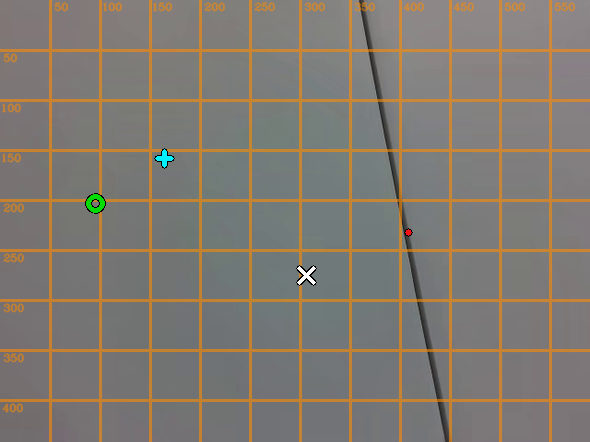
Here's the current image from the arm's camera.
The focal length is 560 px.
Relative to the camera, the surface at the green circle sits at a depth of 30.8 cm.
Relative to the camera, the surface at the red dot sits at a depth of 36.4 cm.
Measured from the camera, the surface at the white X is 33.3 cm away.
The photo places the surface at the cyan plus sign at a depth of 32.2 cm.
